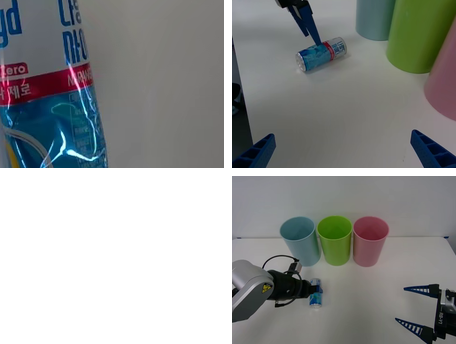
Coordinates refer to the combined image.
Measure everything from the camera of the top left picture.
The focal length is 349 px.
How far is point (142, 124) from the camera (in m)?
0.23
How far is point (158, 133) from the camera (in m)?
0.24
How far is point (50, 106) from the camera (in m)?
0.16
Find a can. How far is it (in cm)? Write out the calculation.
Location: (41, 120)
Endpoints: (1, 124), (97, 104)
Size in pixels = √((97 − 1)² + (124 − 104)²) = 98 px
True size ≈ 4.9 cm
Distance = focal length × true size ÷ size in pixels = 349 × 4.9 ÷ 98 = 17.5 cm
